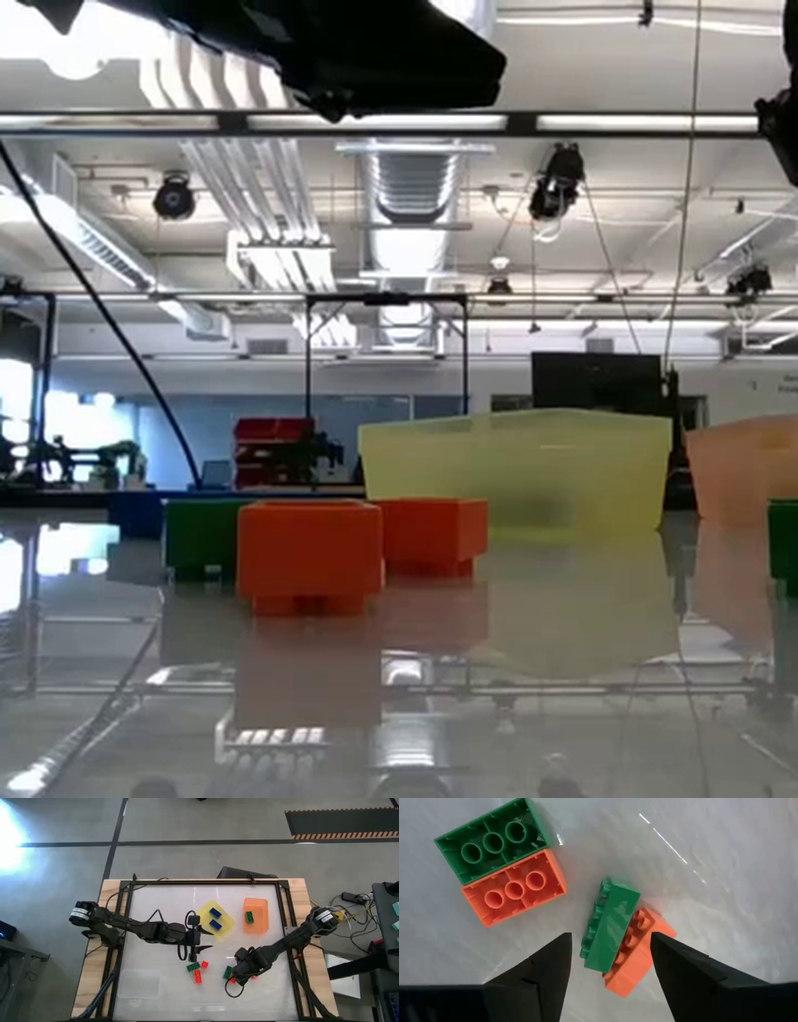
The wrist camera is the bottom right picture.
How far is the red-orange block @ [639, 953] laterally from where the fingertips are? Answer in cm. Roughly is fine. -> Roughly 2 cm right for the red-orange block @ [639, 953].
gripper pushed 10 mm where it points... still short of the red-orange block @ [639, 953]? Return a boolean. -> true
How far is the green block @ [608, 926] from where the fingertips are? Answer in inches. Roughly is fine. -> 1 in away.
